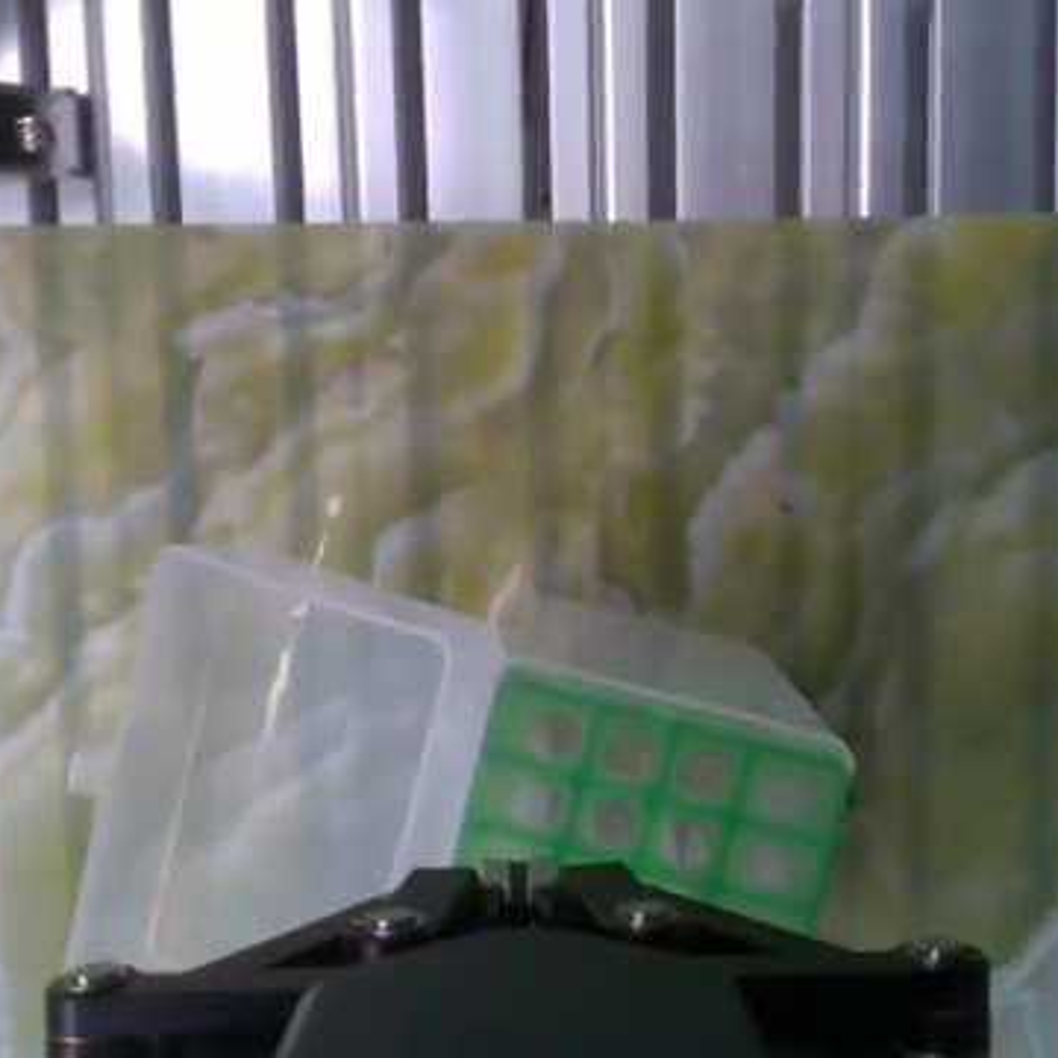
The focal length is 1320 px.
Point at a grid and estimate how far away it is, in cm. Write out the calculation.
Position in the image: (662, 789)
Edges: (479, 762), (835, 838)
Size in pixels = √((835 - 479)² + (838 - 762)²) = 364 px
Actual size ≈ 8.2 cm
Depth = focal length · actual size / size in pixels = 1320 · 8.2 / 364 = 29.7 cm
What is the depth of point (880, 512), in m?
0.42
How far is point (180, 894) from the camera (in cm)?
44.8
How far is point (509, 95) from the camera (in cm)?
41.8
